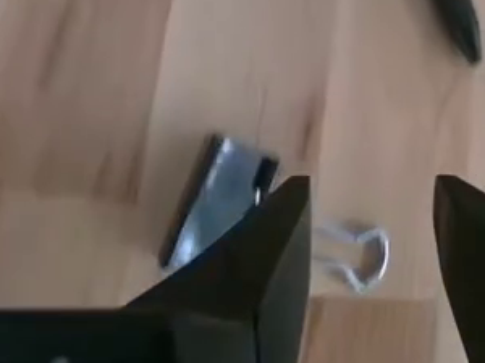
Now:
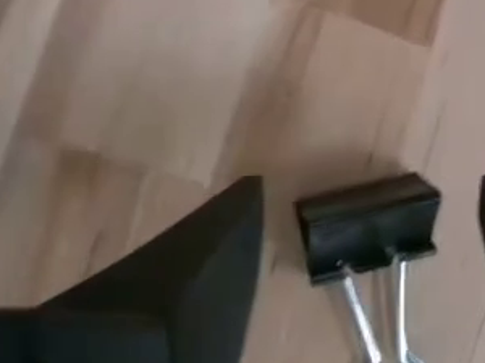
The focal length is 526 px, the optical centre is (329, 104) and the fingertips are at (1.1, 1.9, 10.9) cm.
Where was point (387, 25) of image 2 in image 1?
[77, 189]
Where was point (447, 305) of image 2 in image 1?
out of view
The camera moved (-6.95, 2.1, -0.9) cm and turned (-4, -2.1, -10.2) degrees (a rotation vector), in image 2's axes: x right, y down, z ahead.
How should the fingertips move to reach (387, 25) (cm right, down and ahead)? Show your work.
In image 1: (77, 189)
Lens distortion: small
Corrected for the turn = (77, 189) rotated by (4, 2.1, 10.2) degrees = (94, 108)
Shift in x = 94 - 387 = -293 px
Pixels from centre = 94 - 329 = -235 px
Depth = (focal length * move right - pixels from centre * move ahead) / shift = (526 * (-6.95) - (-235) * (-0.9)) / (-293) = (-3655.7 - 211.5) / (-293) = -3867.2 / (-293) = 13.2 cm
Right of the camera = (x - centre x) * depth / focal length = (387 - 329) * 13.2 / 526 = 1.5 cm
Down from the camera = (y - centre y) * depth / focal length = (25 - 104) * 13.2 / 526 = -2.0 cm
Offset = (right, down, depth) - fingertips = (1.5, -2.0, 13.2) - (1.1, 1.9, 10.9) = (0.4, -3.9, 2.3) cm
Between the fingers? no
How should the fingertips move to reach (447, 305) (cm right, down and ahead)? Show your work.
In image 1: out of view, so can't triangulate
Depth by eye: about 13.4 cm
Right of the camera = (x - centre x) * depth / focal length = (447 - 329) * 13.4 / 526 = 3.0 cm
Down from the camera = (y - centre y) * depth / focal length = (305 - 104) * 13.4 / 526 = 5.1 cm
Offset = (right, down, depth) - fingertips = (3.0, 5.1, 13.4) - (1.1, 1.9, 10.9) = (1.9, 3.2, 2.5) cm
Between the fingers? no
